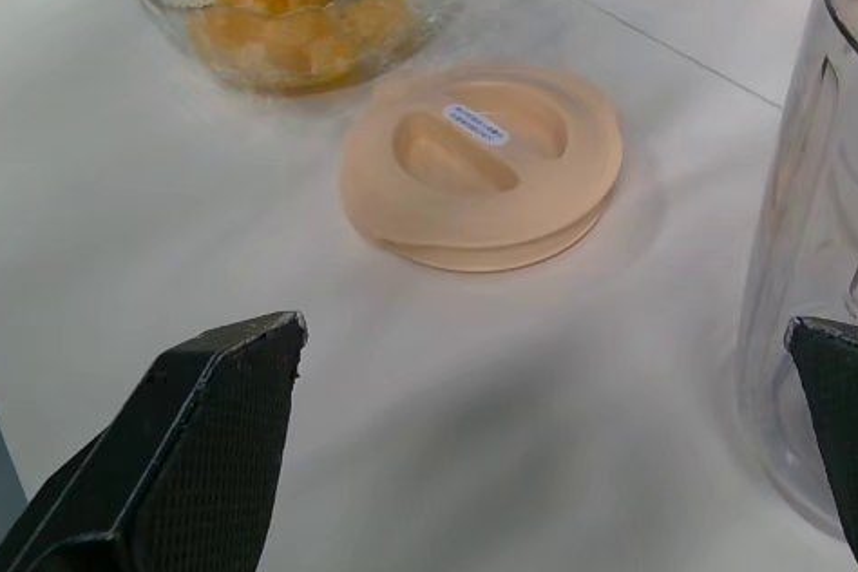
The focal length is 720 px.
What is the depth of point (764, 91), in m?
0.38
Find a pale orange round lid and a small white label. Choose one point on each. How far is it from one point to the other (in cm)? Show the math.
Pale orange round lid: at (476, 169), depth ≈ 32.0 cm
Small white label: at (473, 123), depth ≈ 32.9 cm
Difference across the image ≈ 2.3 cm
Depth difference = 32.9 - 32.0 = 0.9 cm
Total distance = sqrt(difference across the image^2 + depth difference^2) = sqrt(2.3^2 + 0.9^2) = 2.5 cm
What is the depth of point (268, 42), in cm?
36.5
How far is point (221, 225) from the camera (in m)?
0.33
